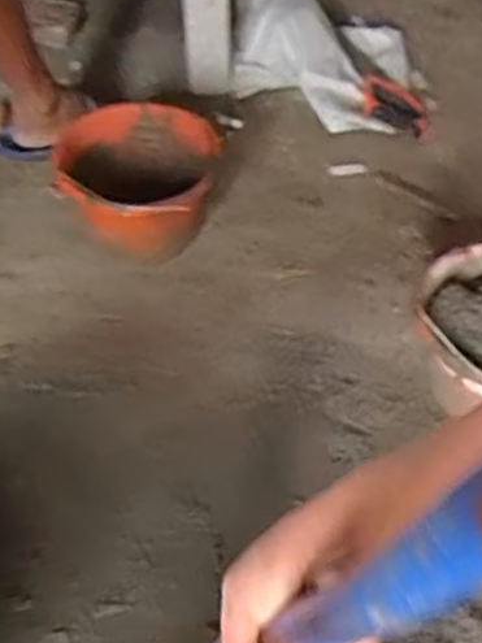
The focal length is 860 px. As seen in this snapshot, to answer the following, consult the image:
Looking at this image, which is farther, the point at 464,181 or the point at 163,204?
the point at 464,181

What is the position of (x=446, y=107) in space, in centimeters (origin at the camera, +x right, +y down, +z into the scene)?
(37.0, -38.7, 153.5)

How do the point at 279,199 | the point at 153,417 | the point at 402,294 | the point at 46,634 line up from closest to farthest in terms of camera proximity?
the point at 46,634, the point at 153,417, the point at 402,294, the point at 279,199

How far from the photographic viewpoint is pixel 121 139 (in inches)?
51.54

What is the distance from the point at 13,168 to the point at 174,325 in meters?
0.40

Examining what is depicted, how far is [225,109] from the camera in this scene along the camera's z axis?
1.57 meters

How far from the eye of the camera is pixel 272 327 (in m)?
1.23

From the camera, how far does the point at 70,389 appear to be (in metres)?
1.16

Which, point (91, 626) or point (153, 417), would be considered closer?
point (91, 626)

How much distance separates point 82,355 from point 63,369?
33 millimetres

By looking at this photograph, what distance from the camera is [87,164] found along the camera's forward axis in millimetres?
1311

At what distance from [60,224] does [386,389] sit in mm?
571

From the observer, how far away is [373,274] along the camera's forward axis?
128.5cm

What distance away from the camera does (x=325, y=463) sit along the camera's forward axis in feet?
3.58

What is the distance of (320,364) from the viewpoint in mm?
1174

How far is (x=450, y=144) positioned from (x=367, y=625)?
1.26 m

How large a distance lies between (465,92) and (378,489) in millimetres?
1296

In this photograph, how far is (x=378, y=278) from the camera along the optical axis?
4.196 ft

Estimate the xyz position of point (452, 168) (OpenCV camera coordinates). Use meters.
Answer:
(0.360, -0.260, 1.443)

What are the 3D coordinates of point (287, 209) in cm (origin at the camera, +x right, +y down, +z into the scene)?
(7.6, -18.0, 138.6)

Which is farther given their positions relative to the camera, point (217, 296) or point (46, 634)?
point (217, 296)

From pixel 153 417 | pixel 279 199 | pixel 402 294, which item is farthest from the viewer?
pixel 279 199

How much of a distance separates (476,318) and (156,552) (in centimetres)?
47.5
